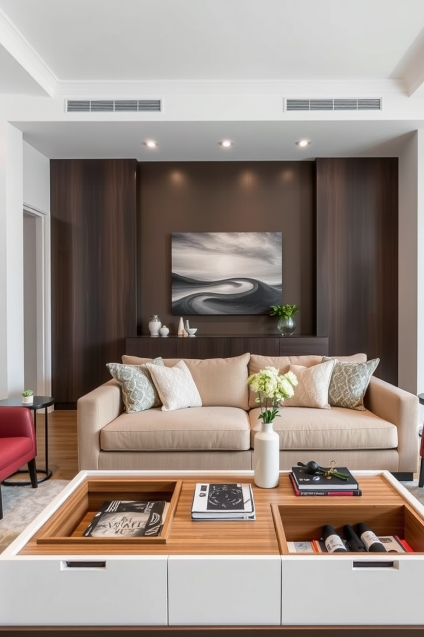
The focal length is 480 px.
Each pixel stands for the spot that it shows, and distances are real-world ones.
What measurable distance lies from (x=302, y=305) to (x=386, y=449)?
2786mm

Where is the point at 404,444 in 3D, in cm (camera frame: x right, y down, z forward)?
(121, 79, 295)

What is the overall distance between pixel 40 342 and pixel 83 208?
1591 millimetres

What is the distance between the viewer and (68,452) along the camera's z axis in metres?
4.03

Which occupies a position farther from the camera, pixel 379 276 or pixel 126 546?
pixel 379 276

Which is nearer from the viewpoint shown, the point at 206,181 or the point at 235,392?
the point at 235,392

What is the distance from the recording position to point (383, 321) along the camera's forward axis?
541 cm

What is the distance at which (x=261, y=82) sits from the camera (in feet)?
13.9

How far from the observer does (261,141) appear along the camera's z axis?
486cm

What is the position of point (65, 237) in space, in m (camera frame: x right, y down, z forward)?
(-1.67, -0.92, 5.58)

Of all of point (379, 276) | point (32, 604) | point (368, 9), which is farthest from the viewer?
point (379, 276)

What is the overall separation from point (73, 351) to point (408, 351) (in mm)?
3685

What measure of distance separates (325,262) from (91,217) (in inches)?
107

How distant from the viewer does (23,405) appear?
10.9 ft

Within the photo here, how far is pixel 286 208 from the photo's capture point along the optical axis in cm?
555

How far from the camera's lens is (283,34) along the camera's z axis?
11.5 feet

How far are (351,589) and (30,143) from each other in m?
4.99

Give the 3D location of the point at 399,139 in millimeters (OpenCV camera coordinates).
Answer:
(1879, -1786, 4792)

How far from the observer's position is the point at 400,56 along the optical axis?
12.5 ft

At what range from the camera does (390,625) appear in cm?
130

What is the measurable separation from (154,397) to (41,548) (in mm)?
1920

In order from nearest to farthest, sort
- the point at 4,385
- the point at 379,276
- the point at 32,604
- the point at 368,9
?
the point at 32,604, the point at 368,9, the point at 4,385, the point at 379,276

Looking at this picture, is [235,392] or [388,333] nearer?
[235,392]
